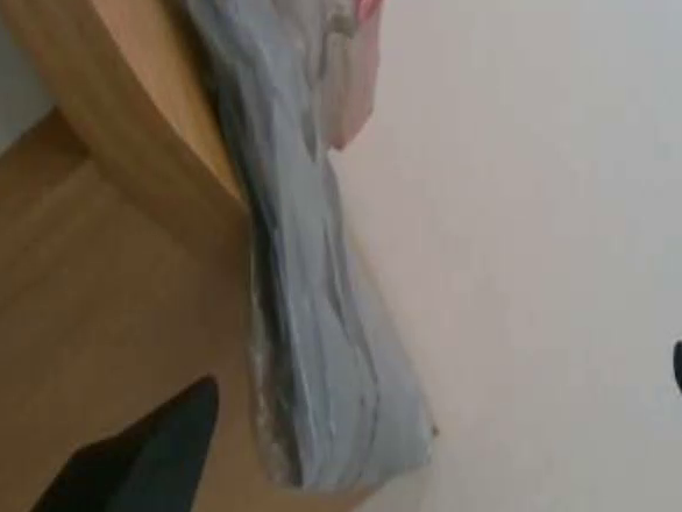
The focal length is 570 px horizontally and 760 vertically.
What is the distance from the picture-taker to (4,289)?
0.375 ft

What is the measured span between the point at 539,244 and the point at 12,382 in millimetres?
353

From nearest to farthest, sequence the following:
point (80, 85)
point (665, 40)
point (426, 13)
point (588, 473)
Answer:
point (80, 85), point (588, 473), point (665, 40), point (426, 13)

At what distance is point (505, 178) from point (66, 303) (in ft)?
1.178

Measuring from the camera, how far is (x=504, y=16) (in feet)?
1.524

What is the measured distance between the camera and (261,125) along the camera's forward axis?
126 mm

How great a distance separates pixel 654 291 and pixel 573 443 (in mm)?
99

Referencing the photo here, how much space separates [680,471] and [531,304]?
128 millimetres

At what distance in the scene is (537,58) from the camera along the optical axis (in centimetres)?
44.6

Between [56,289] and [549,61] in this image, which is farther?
[549,61]

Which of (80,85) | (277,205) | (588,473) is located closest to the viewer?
(80,85)

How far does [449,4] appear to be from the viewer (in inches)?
19.07

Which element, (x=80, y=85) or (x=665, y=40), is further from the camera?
(x=665, y=40)

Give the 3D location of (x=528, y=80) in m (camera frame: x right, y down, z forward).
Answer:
(0.150, -0.104, 0.443)

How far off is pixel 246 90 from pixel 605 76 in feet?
1.247

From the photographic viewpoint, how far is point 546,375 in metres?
0.378

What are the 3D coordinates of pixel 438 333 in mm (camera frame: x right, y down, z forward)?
(73, 43, 411)

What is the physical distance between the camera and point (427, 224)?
43.7 cm

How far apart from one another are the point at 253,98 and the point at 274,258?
2.7 centimetres

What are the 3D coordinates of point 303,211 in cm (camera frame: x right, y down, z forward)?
(-0.8, -0.7, 12.9)

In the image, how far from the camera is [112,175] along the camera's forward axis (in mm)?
109

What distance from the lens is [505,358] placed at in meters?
0.390

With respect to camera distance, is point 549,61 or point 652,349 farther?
point 549,61
